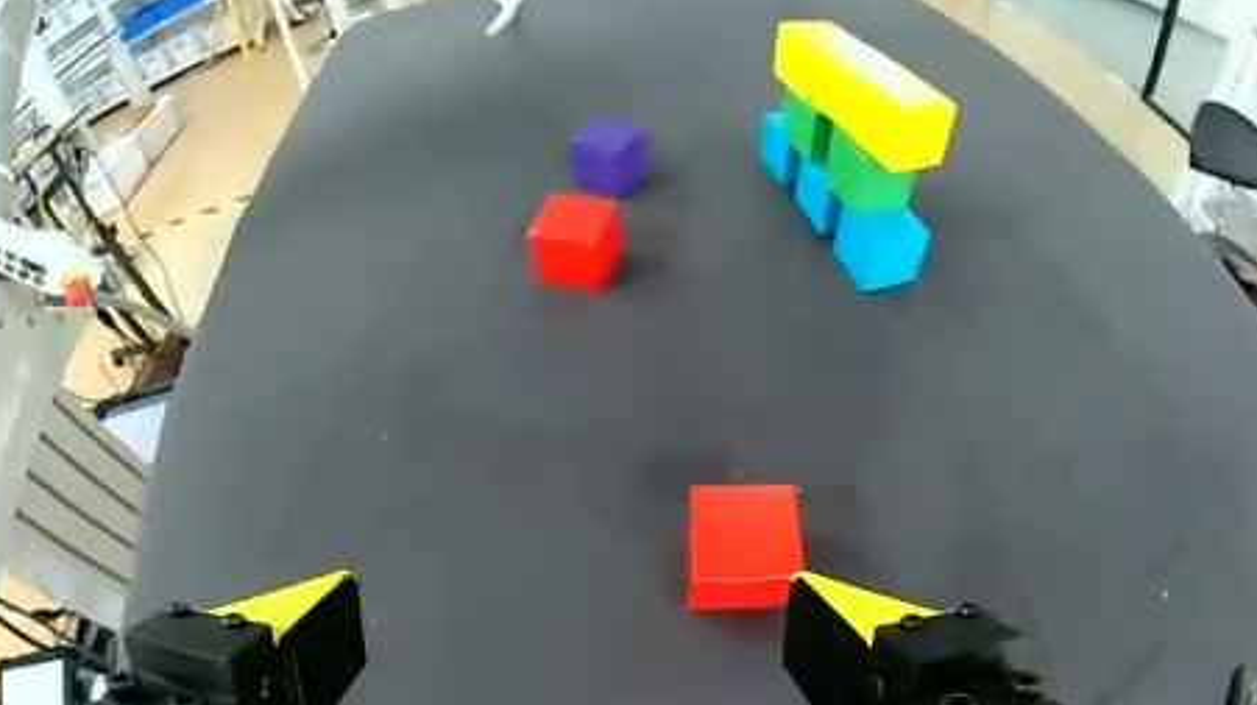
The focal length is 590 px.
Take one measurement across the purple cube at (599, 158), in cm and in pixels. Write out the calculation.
Real size ≈ 4.4 cm
Endpoints: (569, 158), (653, 158)
Size in pixels = 653 - 569 = 84 px
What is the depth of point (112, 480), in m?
0.44
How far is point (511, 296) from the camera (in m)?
0.26
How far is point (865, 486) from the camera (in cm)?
18.6
